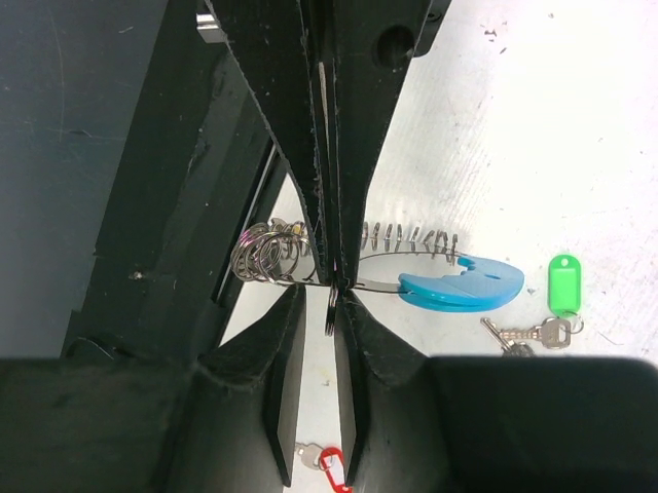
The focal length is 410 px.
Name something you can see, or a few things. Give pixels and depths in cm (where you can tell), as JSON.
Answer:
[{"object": "green-tagged key", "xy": [560, 282], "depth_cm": 31.1}, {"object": "small ring", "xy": [331, 308]}]

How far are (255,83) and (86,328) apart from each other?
0.420m

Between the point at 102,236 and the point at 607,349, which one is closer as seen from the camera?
the point at 607,349

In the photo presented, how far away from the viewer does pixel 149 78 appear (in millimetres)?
368

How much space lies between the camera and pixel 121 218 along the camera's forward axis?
392 millimetres

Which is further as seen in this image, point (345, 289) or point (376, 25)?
point (345, 289)

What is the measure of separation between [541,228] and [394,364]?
0.283 meters

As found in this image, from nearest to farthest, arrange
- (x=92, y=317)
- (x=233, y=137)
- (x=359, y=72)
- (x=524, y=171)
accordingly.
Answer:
1. (x=359, y=72)
2. (x=524, y=171)
3. (x=233, y=137)
4. (x=92, y=317)

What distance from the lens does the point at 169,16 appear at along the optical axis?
0.357 m

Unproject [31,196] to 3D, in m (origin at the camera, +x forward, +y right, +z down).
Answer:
(0.413, -0.305, -0.050)

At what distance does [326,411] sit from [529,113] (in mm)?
303

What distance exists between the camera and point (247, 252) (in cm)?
16.5

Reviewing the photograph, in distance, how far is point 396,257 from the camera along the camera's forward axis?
1.110 ft

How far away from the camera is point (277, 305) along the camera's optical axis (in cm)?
12.2

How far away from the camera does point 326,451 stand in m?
0.373

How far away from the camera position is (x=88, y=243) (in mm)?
404

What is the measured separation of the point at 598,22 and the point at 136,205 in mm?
410

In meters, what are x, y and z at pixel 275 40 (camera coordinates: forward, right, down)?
(0.083, -0.011, -0.042)
